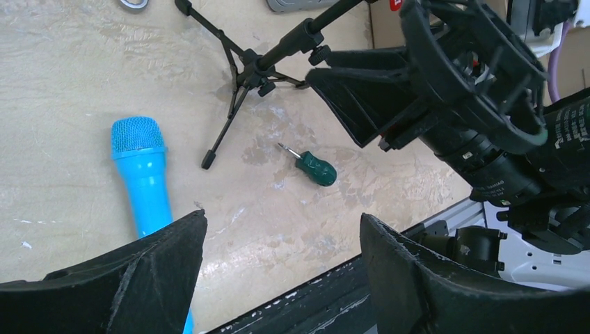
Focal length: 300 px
Q: If you push the glossy blue plastic microphone sideways from its right side, as seen from the camera, does it move toward the gripper or away from the gripper?
A: away from the gripper
Q: Scanning the camera image from right to left, does the glossy blue plastic microphone show up earlier than the gripper?
A: no
